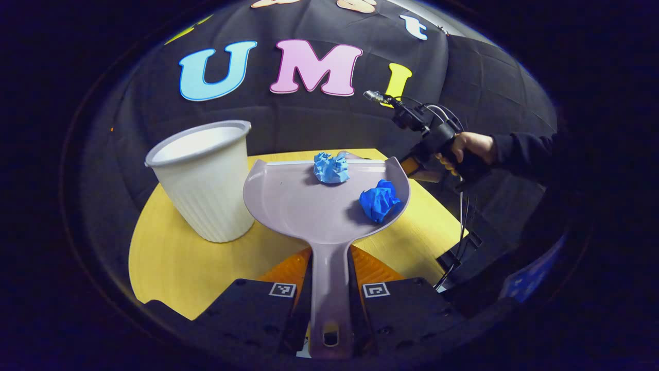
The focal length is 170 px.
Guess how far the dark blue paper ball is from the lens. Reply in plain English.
Maybe 15.4 centimeters.
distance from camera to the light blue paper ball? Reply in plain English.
Somewhere near 18.6 centimeters.
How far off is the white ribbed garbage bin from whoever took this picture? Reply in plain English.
Its depth is about 15.4 centimeters.
